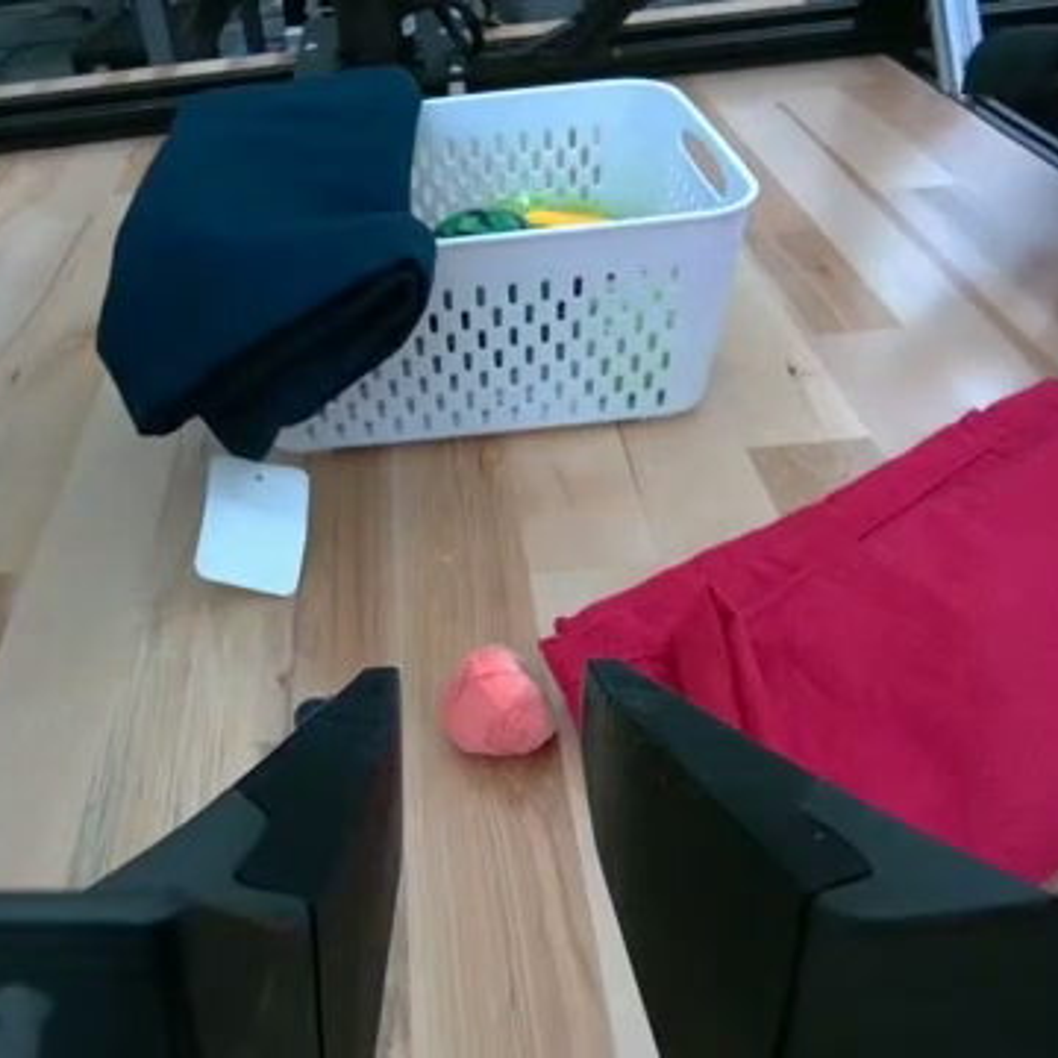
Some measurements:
(1) Estimate the small white tag located at 254,533's real width, not how big it looks in the image. Measure in centimetres. Round it.
Solution: 3
(2) Which has more distance from the camera: the small white tag located at 254,533 or the red cloth located at 1024,621?
Solution: small white tag
(3) need distance the red cloth located at 1024,621 to the small white tag located at 254,533
Measure in centimetres. Round it.
Solution: 23
